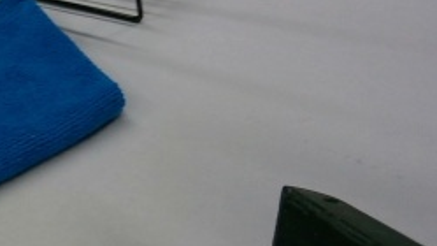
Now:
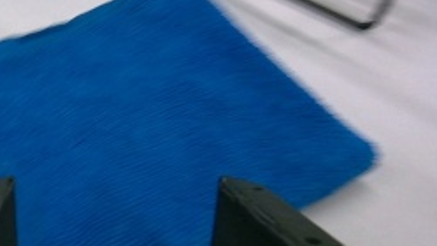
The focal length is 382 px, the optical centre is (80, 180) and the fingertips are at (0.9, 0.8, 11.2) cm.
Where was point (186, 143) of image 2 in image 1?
out of view
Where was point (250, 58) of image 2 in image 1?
[56, 44]
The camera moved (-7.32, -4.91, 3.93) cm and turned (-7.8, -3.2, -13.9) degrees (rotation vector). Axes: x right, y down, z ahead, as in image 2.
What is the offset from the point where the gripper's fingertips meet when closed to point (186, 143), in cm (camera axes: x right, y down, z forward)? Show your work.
Same point in image 1: out of view, so can't triangulate
Estimated depth ≈ 16.9 cm
Right of the camera = (x − centre x) × depth ÷ focal length = (186 − 80) × 16.9 ÷ 382 = 4.7 cm
Down from the camera = (y − centre y) × depth ÷ focal length = (143 − 180) × 16.9 ÷ 382 = -1.6 cm
Offset = (right, down, depth) − fingertips = (4.7, -1.6, 16.9) − (0.9, 0.8, 11.2) = (3.8, -2.4, 5.7) cm
Between the fingers? no
